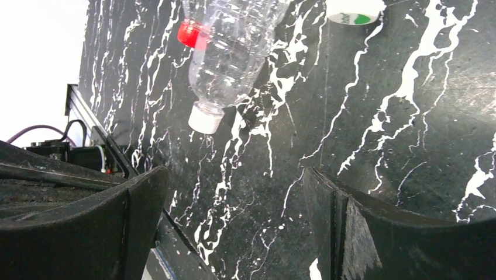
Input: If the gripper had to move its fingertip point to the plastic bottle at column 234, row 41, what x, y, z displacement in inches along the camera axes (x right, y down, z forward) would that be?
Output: (-0.1, -4.1, 2.7)
